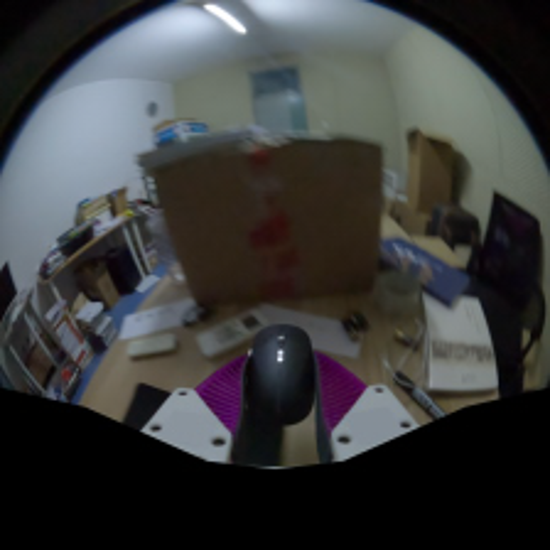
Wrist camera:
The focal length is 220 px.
[request] Along the viewing direction, how far away is the spot at column 408, row 246?
[reply] Approx. 549 millimeters
[request] Along the viewing direction, how far away is the spot at column 151, row 195?
[reply] Approx. 2186 millimeters
[request] Along the viewing direction, how far away is the spot at column 146, row 141?
[reply] Approx. 2388 millimeters
[request] Along the viewing direction, how far away is the spot at column 224, row 187?
[reply] Approx. 324 millimeters
[request] Along the viewing direction, how far away is the spot at column 202, row 222?
[reply] Approx. 357 millimeters
